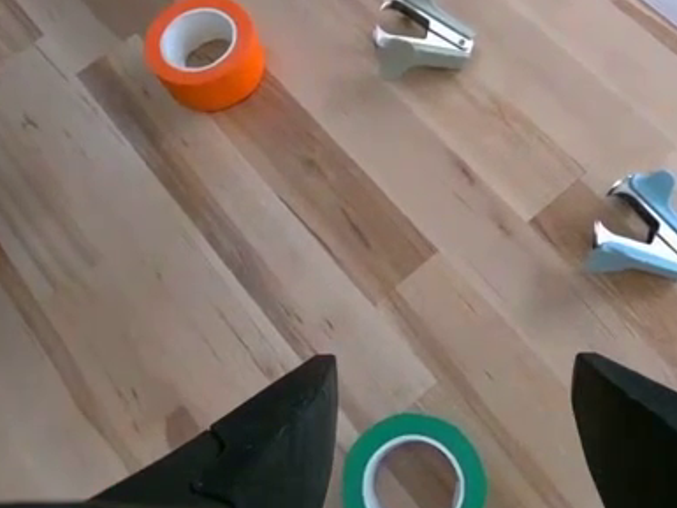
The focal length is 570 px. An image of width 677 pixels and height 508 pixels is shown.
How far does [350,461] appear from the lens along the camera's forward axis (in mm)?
243

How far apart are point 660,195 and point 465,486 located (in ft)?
0.53

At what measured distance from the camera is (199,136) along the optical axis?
340 mm

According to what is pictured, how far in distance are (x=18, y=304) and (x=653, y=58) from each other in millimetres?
375

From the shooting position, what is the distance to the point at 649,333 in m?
0.26

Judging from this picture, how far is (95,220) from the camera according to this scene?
0.33 meters

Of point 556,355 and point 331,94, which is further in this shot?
point 331,94

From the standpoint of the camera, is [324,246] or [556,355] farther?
[324,246]

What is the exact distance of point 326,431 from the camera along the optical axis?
93 mm

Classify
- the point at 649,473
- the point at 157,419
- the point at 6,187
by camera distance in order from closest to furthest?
the point at 649,473 → the point at 157,419 → the point at 6,187

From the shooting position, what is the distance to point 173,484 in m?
0.06

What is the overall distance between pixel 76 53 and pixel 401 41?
20.6 cm

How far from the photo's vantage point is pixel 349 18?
0.35m

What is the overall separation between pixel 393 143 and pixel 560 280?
118 mm

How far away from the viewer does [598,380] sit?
87mm

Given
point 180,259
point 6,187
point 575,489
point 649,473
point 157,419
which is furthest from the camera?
point 6,187

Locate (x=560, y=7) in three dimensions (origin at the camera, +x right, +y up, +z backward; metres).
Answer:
(0.132, 0.147, -0.329)

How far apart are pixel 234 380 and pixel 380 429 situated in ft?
0.27

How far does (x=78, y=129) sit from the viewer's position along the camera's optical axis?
35.6cm

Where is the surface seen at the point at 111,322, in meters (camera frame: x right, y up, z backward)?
(-0.116, -0.036, -0.309)

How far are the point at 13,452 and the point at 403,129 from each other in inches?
10.18

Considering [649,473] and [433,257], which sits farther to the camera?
[433,257]

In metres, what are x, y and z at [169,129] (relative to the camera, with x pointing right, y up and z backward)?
(-0.096, 0.071, -0.345)
